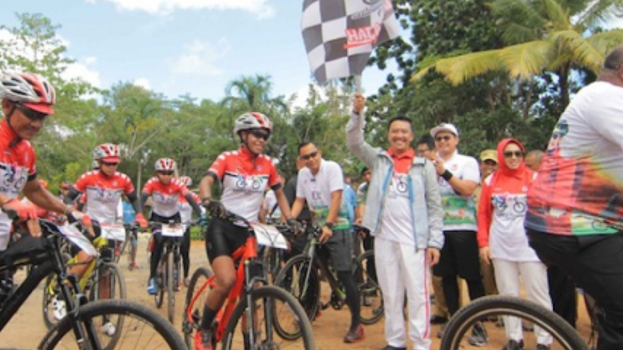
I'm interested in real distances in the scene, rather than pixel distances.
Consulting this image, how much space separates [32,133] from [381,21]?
3.24 meters

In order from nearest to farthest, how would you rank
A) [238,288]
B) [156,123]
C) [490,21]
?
[238,288] → [490,21] → [156,123]

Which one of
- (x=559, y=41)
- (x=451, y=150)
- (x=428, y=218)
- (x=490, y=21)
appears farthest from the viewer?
(x=490, y=21)

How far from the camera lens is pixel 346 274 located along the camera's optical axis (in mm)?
5978

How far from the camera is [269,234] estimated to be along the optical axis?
4.07 meters

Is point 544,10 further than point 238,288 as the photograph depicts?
Yes

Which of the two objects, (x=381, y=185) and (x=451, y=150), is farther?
(x=451, y=150)

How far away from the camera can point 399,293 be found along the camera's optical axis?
202 inches

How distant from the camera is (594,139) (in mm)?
2770

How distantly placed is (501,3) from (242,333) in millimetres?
16163

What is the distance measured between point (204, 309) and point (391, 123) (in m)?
2.41

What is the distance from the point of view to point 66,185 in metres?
7.39

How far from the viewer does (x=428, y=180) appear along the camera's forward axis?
516 cm

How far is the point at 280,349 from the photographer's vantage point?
3.73m

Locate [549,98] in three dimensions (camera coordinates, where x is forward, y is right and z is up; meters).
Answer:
(19.77, 8.02, 2.63)

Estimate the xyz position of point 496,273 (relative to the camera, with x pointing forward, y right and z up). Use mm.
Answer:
(5484, 1724, -922)

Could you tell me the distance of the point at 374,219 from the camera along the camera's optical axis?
5.20 meters

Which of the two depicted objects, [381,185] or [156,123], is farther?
[156,123]

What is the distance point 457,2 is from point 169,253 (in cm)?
1611

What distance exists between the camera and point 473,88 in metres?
18.9

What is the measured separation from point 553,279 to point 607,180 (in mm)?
3107

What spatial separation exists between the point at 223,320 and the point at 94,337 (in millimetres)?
1626

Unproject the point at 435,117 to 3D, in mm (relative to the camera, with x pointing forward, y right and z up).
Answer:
(19206, 4136, 1963)
